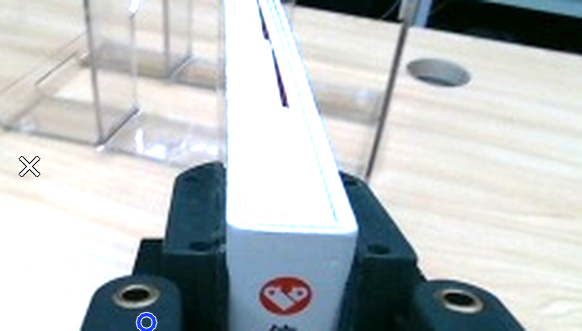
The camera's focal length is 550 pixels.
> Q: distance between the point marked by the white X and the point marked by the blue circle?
About 29.0 centimeters.
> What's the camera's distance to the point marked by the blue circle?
6.4 centimeters from the camera.
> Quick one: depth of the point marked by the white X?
31.7 centimeters.
